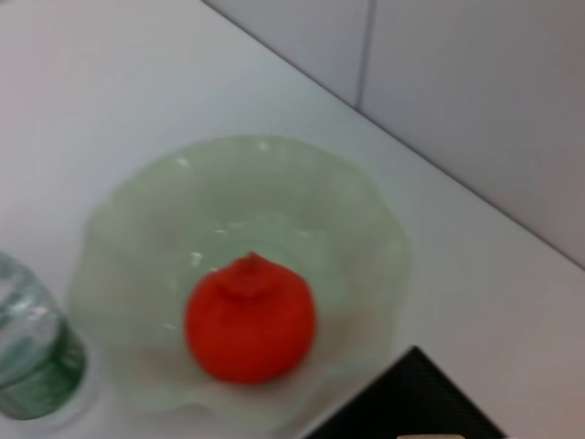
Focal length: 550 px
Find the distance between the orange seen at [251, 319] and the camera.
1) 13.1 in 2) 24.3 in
1
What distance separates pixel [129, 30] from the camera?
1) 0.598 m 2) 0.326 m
1
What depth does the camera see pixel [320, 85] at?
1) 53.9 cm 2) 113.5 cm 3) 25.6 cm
1
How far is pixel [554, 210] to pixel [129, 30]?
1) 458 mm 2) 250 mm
1
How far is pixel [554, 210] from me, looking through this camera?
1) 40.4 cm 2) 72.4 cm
1
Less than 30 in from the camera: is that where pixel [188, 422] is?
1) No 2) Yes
2
